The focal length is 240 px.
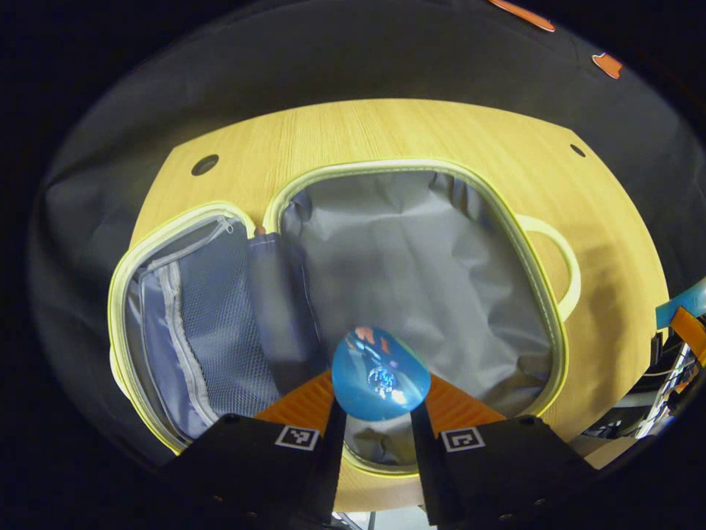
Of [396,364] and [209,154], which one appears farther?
[209,154]

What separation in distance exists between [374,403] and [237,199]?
1.110ft

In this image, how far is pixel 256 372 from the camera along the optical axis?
182 mm

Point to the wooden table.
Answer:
(609, 243)

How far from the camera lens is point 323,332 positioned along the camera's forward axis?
0.688 feet

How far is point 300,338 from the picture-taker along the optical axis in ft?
0.523

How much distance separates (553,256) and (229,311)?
0.418 metres

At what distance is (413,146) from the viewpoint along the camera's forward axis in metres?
0.327

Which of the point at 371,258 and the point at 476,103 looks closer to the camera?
the point at 371,258

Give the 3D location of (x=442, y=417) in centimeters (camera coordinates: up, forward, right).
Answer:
(-7.6, 7.7, 3.7)

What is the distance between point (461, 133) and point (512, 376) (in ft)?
1.456

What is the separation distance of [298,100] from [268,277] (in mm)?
430

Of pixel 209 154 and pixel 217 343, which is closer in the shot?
pixel 217 343

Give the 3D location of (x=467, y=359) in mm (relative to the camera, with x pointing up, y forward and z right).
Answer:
(-106, 194, 110)

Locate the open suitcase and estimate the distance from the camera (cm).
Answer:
(543,294), 16.9 cm

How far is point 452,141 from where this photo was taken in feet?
1.086

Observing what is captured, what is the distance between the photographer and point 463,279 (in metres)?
0.233

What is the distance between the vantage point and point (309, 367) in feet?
0.495

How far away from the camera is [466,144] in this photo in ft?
1.079

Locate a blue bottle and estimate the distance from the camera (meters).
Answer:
(379, 374), 0.096 meters
